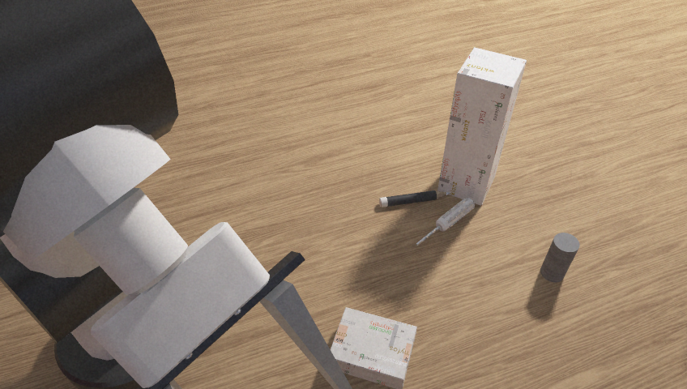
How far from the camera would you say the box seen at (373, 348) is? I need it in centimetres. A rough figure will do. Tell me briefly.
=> It's 59 cm away.
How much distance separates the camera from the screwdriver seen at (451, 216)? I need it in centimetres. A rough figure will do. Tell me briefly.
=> About 74 cm.
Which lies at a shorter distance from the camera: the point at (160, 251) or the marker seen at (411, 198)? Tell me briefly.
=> The point at (160, 251) is closest.
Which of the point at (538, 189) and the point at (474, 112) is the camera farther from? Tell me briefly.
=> The point at (538, 189), by depth.
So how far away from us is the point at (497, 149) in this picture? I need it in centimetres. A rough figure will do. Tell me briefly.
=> Approximately 71 cm.
